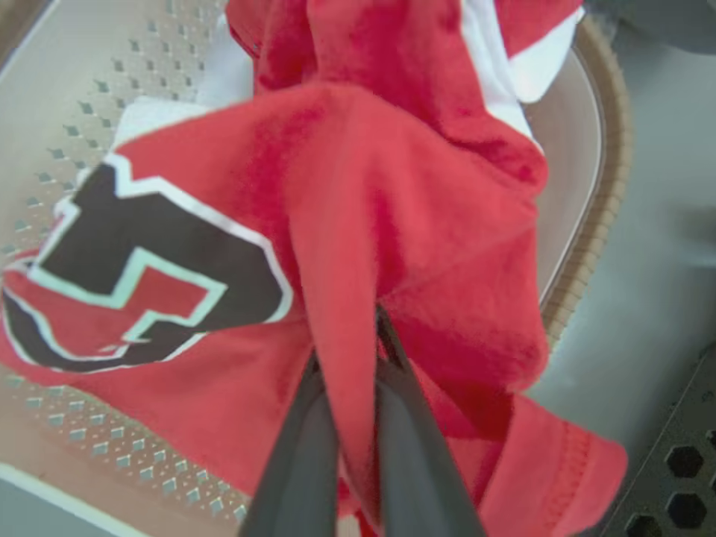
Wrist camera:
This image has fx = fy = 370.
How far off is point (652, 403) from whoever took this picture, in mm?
253 millimeters
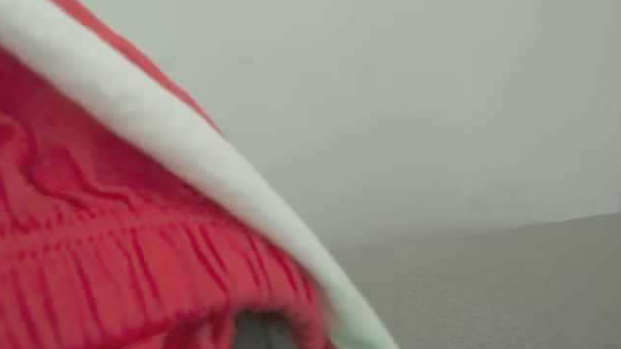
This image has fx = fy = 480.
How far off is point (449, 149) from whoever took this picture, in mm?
958 millimeters
